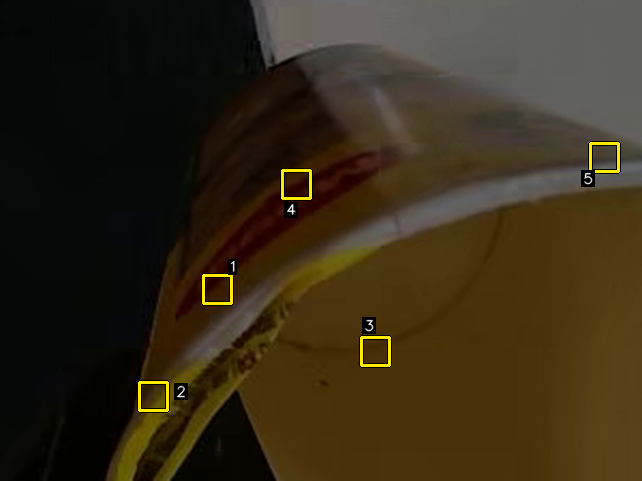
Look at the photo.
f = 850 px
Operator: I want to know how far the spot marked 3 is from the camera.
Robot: Approximately 0.165 m.
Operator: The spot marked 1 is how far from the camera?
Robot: Approximately 0.062 m.
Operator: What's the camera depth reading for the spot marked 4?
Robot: Approximately 0.070 m.
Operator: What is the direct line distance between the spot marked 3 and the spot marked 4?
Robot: Approximately 0.100 m.
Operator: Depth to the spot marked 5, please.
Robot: Approximately 0.064 m.
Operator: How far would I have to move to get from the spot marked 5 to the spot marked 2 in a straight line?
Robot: Approximately 0.037 m.
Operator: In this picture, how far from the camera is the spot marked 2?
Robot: Approximately 0.059 m.
